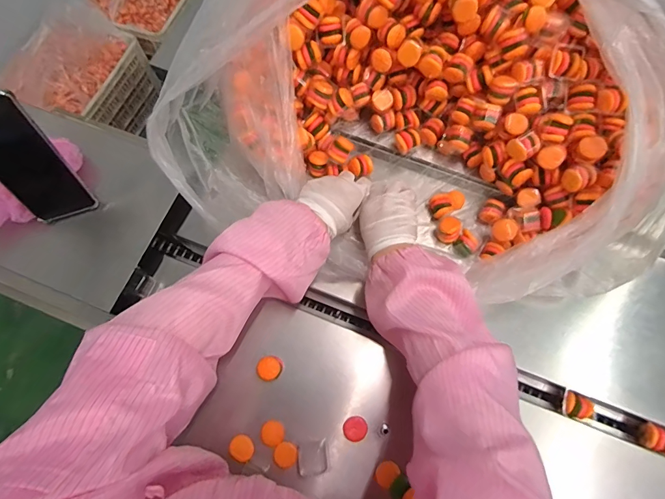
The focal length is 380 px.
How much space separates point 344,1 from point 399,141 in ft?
0.639

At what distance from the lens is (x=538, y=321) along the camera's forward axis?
0.876 meters

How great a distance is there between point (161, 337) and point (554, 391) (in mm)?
488

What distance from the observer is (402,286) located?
403 mm

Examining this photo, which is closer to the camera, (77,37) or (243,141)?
(243,141)

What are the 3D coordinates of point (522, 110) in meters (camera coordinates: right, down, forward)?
(0.242, -0.177, 0.480)

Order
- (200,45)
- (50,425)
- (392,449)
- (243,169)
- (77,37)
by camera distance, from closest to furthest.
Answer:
(50,425) < (200,45) < (392,449) < (243,169) < (77,37)

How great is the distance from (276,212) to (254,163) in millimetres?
114

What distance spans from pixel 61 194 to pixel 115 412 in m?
0.346

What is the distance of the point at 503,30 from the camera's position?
0.468 m

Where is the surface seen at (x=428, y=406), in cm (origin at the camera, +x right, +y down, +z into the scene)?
(9.0, 14.7, 35.3)

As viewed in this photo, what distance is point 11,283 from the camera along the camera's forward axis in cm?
58.3

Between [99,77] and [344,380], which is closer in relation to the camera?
[344,380]

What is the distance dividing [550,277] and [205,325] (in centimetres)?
38.4

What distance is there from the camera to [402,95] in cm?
54.8

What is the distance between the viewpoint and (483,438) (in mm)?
317

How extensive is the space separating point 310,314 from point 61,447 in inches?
11.86

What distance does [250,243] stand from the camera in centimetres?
41.2

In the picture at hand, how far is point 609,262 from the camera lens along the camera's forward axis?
0.490m

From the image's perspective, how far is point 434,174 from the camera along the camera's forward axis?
1.834ft

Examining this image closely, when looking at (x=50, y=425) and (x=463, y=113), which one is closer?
(x=50, y=425)

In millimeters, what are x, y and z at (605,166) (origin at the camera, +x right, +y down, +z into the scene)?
(343, -104, 474)

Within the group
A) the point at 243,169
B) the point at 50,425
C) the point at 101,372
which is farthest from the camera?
the point at 243,169
